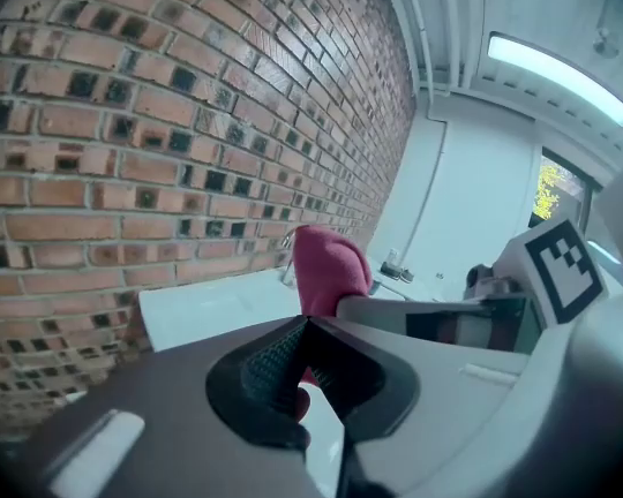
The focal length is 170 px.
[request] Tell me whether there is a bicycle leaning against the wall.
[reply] No, there is no bicycle in view.
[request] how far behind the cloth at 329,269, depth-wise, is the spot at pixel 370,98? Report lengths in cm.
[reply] 50.3 cm.
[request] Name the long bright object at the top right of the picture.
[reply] It is a ceiling light.
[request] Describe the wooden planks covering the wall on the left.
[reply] That wall is brick, not wooden planks.
